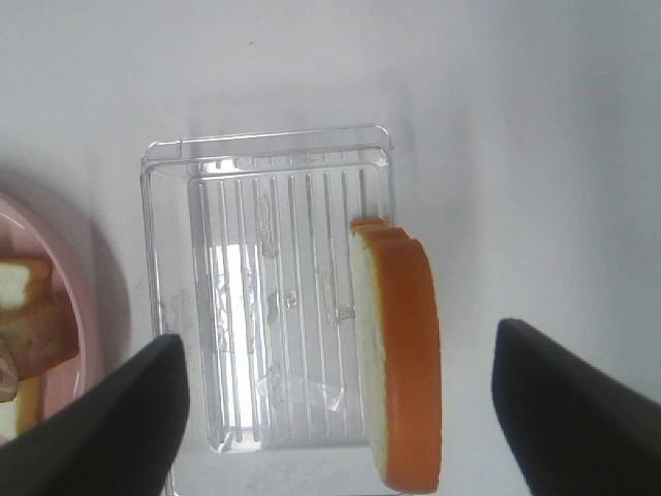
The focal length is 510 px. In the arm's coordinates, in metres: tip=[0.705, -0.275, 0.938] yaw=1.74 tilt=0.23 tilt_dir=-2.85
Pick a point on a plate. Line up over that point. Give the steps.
Plate: at (26, 237)
Spot straight below the gripper: (332, 234)
Offset right in the image ≈ -0.186 m
Offset up in the image ≈ -0.003 m
Image right, in the arm's axes = (cos(yaw), sin(yaw)) = (cos(1.74), sin(1.74)) = (-0.168, 0.986)
Image up, in the arm's axes = (-sin(yaw), cos(yaw)) = (-0.986, -0.168)
Move = offset right × image right + offset up × image up = -0.186 × (-0.168, 0.986) + (-0.003) × (-0.986, -0.168) = (0.034, -0.183) m
New position = tip + move = (0.705, -0.275) + (0.034, -0.183) = (0.739, -0.458) m
Distance to move = √(0.034² + (-0.183)²) = 0.186 m
Already lined up (within 0.02 m)? 0.186 ≥ 0.02, so no
